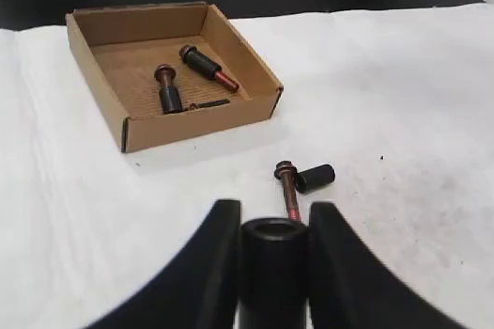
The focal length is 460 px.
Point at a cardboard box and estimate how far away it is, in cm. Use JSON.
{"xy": [119, 45], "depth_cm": 48.1}
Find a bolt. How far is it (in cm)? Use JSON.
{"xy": [285, 172], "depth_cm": 39.3}
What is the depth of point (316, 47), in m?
0.585
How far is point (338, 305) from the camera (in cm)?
7.9
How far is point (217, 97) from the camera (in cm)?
45.9
